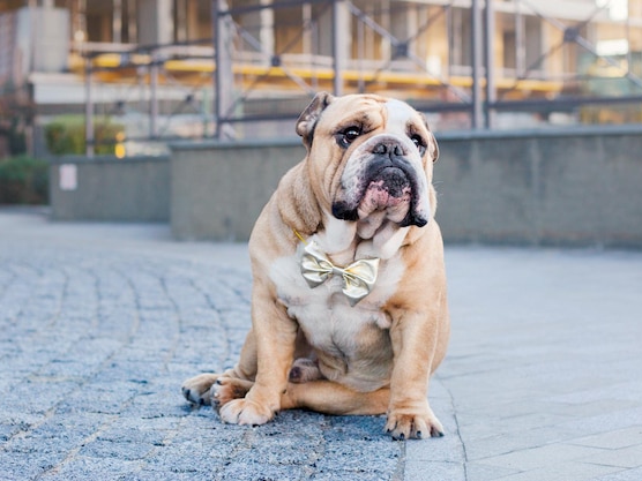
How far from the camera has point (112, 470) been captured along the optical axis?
324 cm

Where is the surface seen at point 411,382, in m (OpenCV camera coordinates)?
(0.30, 0.48, 3.71)

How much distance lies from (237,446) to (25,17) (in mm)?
28290

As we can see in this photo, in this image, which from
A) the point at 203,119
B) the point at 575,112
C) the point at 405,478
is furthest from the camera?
the point at 203,119

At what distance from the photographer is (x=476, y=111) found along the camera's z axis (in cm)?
1102

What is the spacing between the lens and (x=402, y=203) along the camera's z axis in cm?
360

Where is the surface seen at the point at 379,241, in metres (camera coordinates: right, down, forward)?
(0.20, 0.00, 3.78)

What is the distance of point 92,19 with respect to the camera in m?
31.6

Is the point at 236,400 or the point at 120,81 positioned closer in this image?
the point at 236,400

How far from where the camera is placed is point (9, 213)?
2030cm

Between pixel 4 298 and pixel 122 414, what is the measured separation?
3915mm

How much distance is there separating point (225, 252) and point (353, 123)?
24.4 feet

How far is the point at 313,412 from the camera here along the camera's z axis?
406 cm

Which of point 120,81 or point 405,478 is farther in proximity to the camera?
point 120,81

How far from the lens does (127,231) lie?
14530mm

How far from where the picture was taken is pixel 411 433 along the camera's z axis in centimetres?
364

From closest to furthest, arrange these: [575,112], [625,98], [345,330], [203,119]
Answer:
[345,330] < [625,98] < [575,112] < [203,119]

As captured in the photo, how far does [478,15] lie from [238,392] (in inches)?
309

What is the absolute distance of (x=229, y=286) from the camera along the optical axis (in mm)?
8079

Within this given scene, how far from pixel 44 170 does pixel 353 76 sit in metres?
7.05

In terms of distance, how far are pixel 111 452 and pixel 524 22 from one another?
2720cm

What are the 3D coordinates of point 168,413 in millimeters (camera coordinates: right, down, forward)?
(-559, 633, 4042)

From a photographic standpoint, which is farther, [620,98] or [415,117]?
[620,98]
